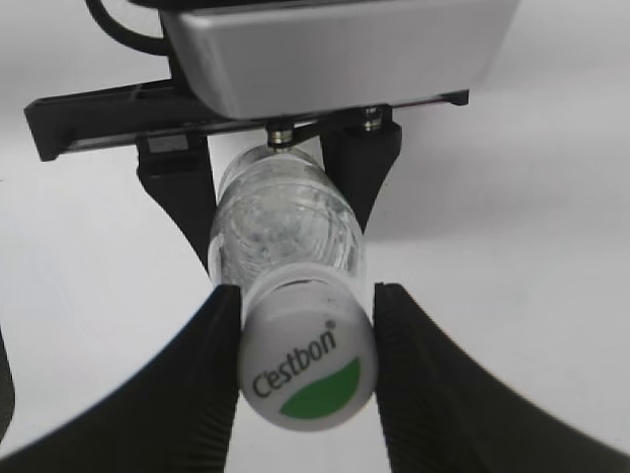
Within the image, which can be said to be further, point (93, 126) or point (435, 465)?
point (93, 126)

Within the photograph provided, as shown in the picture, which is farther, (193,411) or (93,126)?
(93,126)

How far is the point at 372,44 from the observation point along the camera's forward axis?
10.1 cm

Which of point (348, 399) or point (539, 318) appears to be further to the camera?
point (539, 318)

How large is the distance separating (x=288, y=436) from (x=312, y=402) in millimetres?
235

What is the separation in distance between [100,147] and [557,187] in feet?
0.79

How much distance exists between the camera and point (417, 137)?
276 mm

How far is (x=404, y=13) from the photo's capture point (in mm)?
98

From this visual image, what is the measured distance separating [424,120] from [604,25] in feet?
0.35

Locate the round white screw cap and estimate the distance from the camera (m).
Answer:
[307, 369], 0.103 m

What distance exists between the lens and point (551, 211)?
29.0 cm

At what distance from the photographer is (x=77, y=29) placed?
0.843 feet

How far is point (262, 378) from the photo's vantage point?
0.339 ft

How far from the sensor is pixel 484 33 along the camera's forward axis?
10.6 cm

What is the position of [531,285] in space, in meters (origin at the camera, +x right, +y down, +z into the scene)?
(0.129, 0.029, 0.301)

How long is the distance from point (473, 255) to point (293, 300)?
214 mm

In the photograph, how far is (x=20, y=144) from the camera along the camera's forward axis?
0.27 m

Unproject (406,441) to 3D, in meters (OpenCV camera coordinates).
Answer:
(0.017, 0.037, 0.092)
